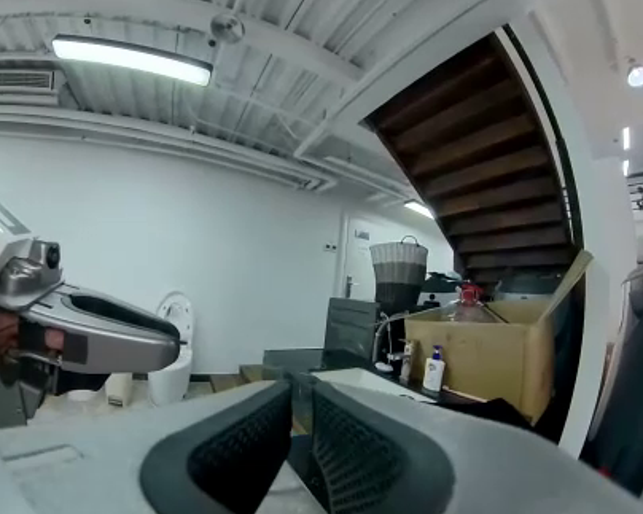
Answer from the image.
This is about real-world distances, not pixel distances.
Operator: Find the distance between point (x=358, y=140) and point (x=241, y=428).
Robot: ~2.56 m
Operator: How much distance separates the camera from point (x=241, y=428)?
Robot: ~0.07 m
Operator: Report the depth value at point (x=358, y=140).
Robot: ~2.29 m
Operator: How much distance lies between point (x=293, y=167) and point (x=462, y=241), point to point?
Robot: ~2.13 m
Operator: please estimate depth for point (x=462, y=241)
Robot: ~2.63 m
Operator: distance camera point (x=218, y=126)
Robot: ~2.38 m
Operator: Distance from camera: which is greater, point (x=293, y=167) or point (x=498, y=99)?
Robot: Point (x=293, y=167)
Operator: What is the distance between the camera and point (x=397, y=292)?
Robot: ~1.64 m
